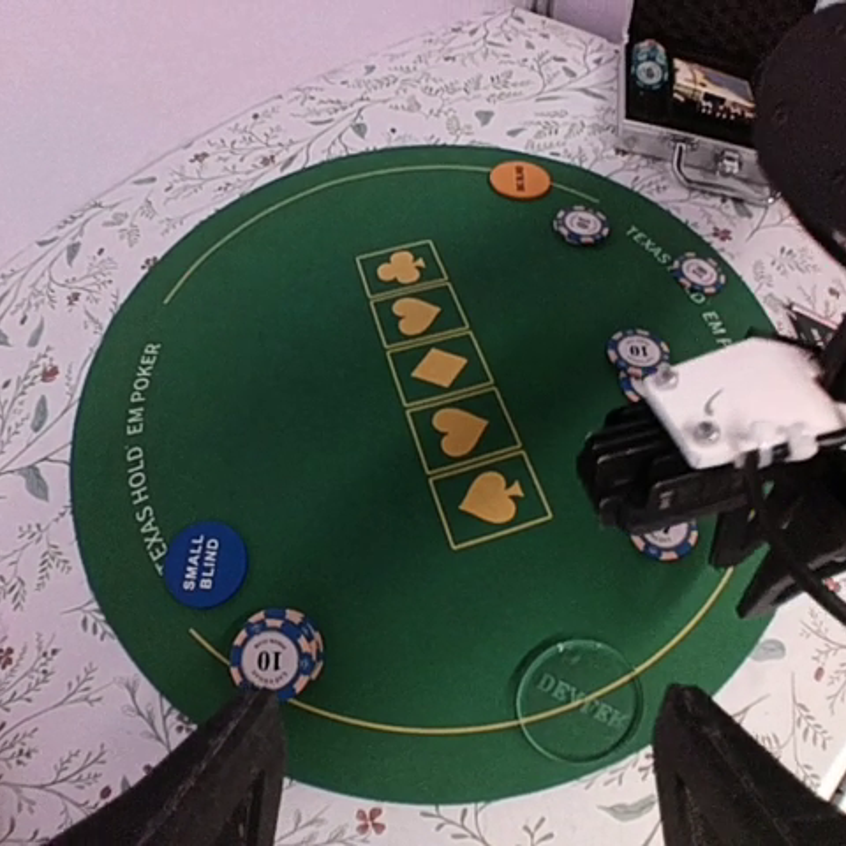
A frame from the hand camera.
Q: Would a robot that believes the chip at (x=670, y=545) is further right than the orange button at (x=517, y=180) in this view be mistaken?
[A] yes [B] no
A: [B]
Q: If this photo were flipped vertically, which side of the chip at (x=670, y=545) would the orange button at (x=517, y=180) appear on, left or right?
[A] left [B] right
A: [A]
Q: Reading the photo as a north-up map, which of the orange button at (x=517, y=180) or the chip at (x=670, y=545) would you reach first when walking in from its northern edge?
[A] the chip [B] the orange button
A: [B]
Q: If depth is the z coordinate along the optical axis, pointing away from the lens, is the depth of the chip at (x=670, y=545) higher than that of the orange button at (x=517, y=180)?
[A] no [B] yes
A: [A]
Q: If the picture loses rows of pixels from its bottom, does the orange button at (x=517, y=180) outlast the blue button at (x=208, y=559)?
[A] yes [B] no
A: [A]
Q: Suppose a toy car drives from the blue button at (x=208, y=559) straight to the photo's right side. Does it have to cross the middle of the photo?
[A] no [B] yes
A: [B]
